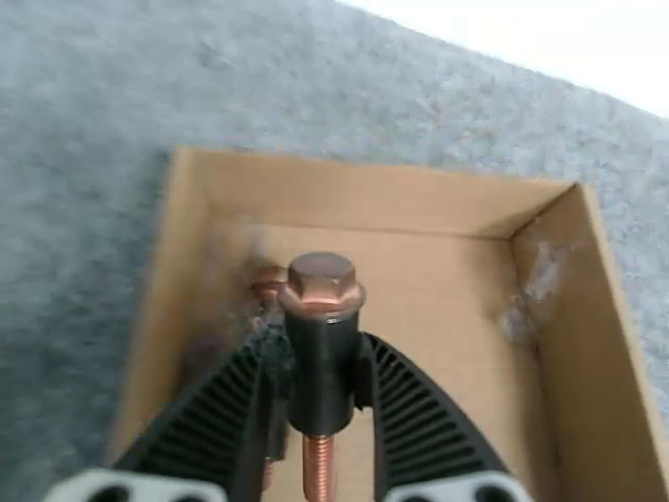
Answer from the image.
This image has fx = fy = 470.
1. Work out how far the cardboard box @ <396, 199> is from the surface at <524, 380>.
100 mm.
2. How far does the copper bolt @ <321, 282> lie from the point of view of this shot?
111 mm.
3. Between the black sleeve @ <321, 383> and the surface at <240, 95>, which is nearer the lens?
The black sleeve @ <321, 383>.
4. Estimate the distance from the camera to the cardboard box @ <396, 199>.
216 mm.
5. The surface at <582, 387> is how far from the camera?
191 mm.
6. Find the distance between the surface at <528, 186> and the camera.
213 mm.
7. What is the direct line distance between the copper bolt @ <321, 282> and the surface at <608, 208>?
236 mm.
